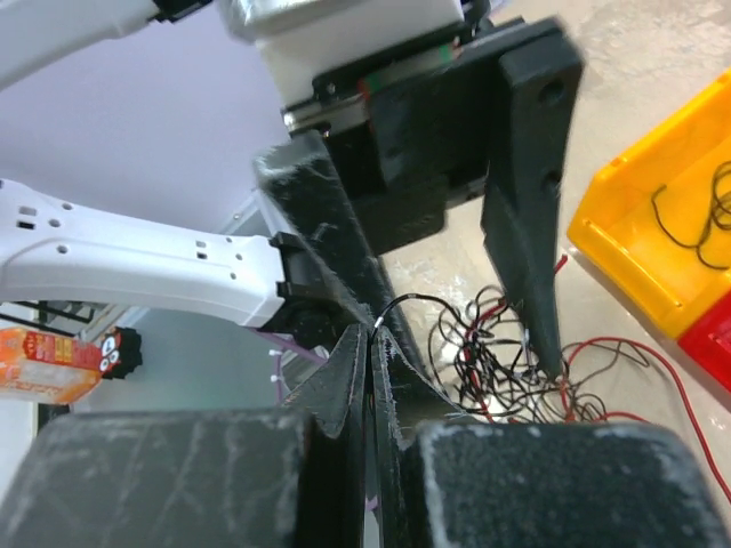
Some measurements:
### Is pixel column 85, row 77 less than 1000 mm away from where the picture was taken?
Yes.

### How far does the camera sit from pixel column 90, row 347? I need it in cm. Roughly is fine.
I'd say 69 cm.

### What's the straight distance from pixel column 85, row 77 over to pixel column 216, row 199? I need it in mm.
It comes to 223 mm.

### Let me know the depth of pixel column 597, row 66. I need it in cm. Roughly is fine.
Estimated at 46 cm.

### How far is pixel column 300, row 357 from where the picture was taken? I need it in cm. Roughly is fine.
Its depth is about 52 cm.

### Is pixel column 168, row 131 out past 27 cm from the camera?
Yes.

